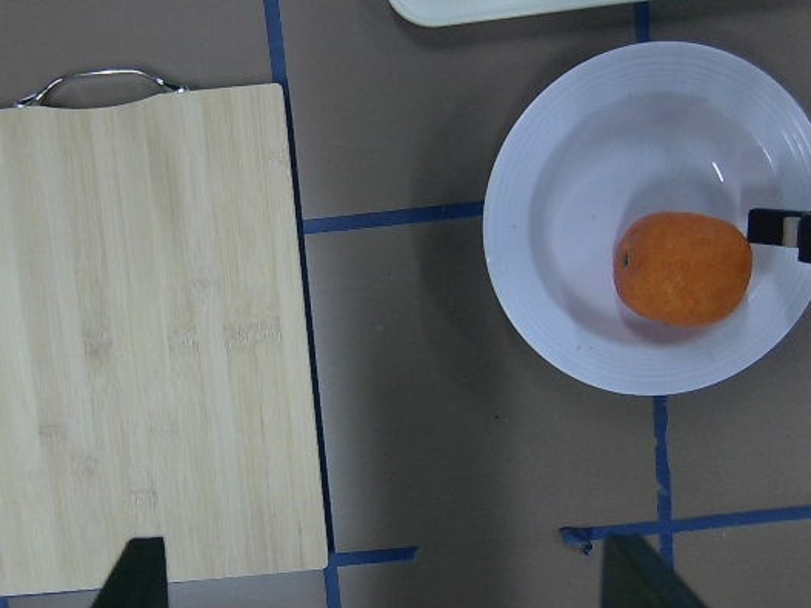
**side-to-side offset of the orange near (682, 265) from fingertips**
For the orange near (682, 265): 20 cm to the right.

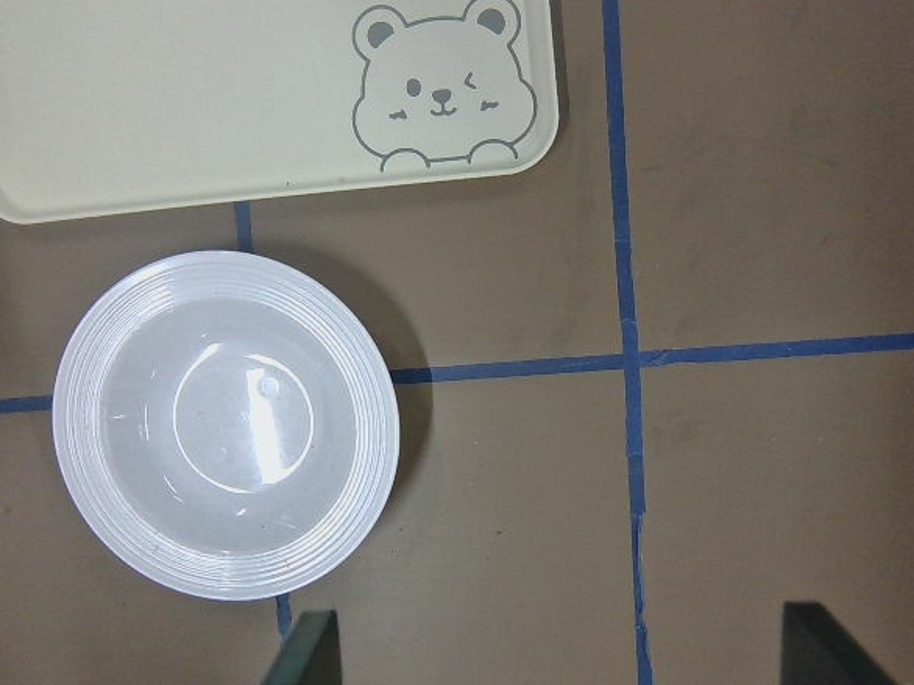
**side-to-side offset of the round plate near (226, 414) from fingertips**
For the round plate near (226, 414): 20 cm to the left.

